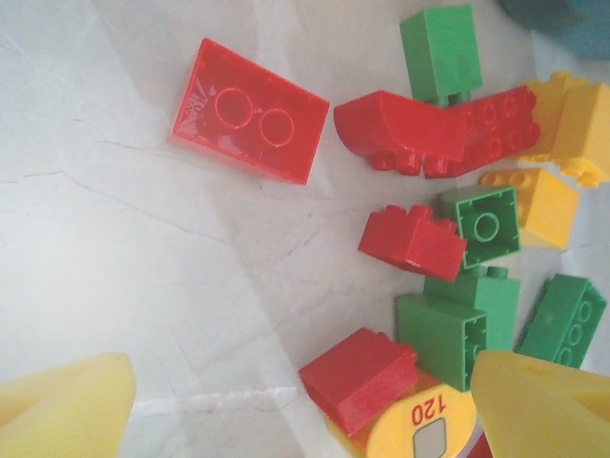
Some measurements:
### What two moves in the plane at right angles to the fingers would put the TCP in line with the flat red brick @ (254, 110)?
Left: 1.6 centimetres and up: 5.3 centimetres

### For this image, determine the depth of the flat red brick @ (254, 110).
12.7 centimetres

